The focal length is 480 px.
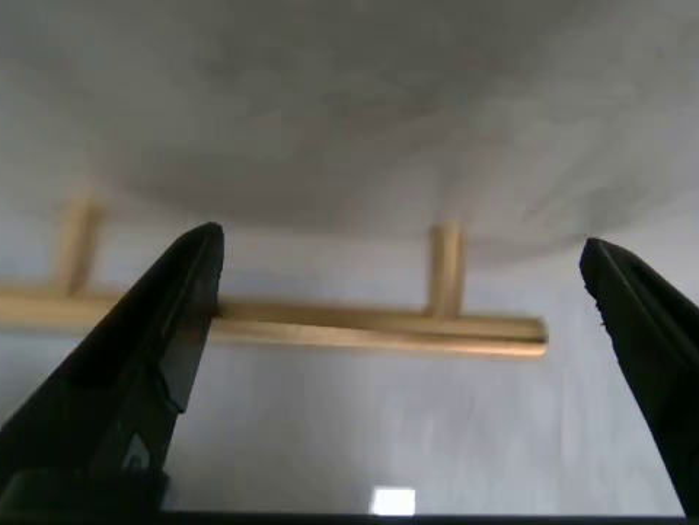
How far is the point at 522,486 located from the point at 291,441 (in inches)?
11.23

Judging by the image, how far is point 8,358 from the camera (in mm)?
514

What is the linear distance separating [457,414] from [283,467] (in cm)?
21.3

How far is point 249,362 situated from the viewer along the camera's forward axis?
54.3 cm

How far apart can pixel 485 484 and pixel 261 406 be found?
0.285 m

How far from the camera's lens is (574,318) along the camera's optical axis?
22.27 inches

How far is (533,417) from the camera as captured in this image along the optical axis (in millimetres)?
569

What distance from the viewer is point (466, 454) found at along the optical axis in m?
0.564

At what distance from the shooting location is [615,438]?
1.873 ft

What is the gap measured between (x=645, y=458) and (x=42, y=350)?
2.333 ft

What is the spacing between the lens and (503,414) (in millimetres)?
567

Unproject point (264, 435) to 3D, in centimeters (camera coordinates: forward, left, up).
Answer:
(54.6, 9.6, -19.7)

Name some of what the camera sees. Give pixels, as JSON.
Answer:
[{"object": "handle", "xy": [345, 324]}]

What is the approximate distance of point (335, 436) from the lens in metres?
0.552

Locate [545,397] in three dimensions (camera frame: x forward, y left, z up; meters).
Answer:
(0.570, -0.240, -0.165)
